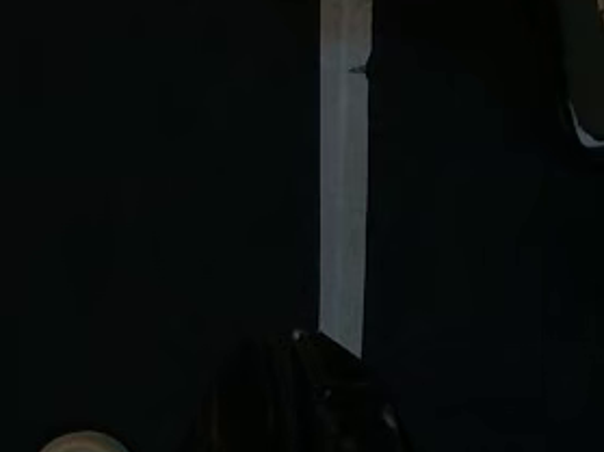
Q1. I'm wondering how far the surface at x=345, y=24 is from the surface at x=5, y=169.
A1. approximately 263 millimeters

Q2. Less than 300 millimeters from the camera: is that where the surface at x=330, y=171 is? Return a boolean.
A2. false

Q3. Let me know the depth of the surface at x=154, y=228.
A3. approximately 621 millimeters

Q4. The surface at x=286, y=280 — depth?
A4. approximately 628 millimeters

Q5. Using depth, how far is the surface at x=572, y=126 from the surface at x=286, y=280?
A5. approximately 218 millimeters

